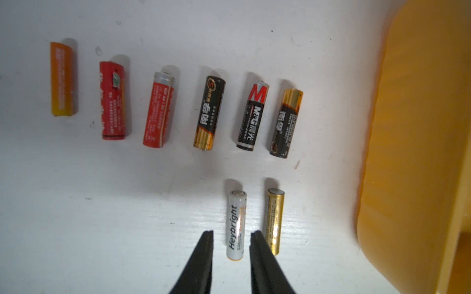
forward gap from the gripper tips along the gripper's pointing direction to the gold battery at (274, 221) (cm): 3
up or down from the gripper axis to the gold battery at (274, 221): down
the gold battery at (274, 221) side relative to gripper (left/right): right
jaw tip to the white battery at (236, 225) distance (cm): 3
